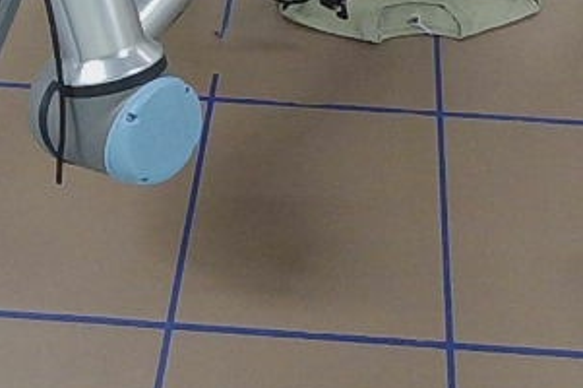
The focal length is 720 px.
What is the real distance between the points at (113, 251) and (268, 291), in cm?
24.5
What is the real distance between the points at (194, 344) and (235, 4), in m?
0.661
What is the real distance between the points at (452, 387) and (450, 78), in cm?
53.7
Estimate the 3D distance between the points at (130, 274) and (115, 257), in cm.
3.9
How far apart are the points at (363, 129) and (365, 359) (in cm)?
38.7
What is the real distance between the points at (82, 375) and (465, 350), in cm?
53.1
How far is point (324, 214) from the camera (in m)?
1.120
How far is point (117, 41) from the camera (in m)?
0.706
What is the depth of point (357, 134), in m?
1.206
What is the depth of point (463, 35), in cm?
133.2
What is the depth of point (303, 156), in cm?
118.3
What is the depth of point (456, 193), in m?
1.147
